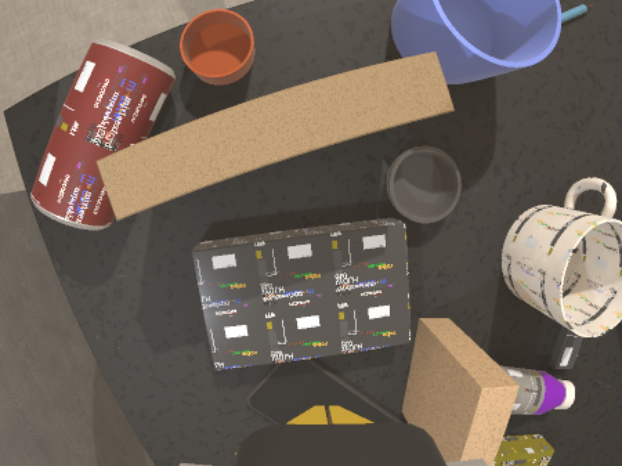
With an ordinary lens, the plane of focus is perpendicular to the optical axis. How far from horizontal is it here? 11 deg
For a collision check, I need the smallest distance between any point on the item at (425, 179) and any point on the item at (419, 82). 2.0 cm
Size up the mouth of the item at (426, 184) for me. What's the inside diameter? 5.1 cm
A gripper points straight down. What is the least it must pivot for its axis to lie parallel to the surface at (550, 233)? 0 deg
